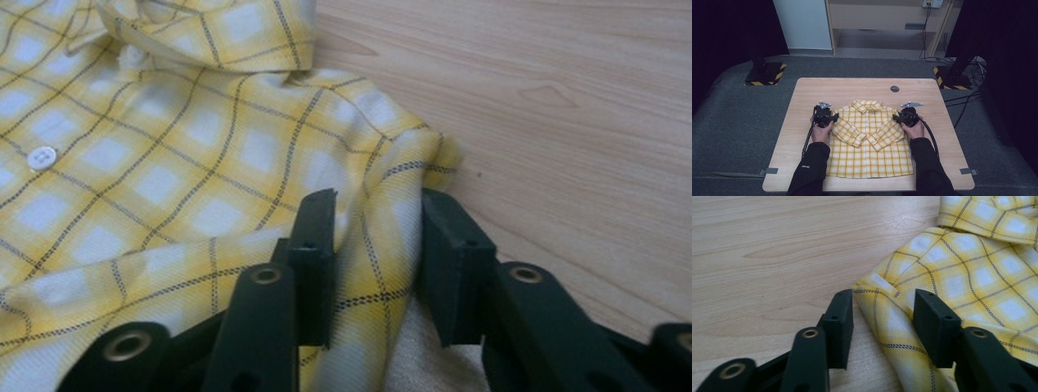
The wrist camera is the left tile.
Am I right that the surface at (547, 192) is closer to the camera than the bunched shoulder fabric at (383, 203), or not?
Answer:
no
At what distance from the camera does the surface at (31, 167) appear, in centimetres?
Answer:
Approximately 14 cm.
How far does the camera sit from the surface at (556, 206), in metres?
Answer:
Its depth is about 0.11 m.
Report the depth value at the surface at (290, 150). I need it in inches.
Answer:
It's about 5 in away.
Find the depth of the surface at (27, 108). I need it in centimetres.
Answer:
Its depth is about 16 cm.
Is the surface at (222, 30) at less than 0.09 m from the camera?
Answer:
no
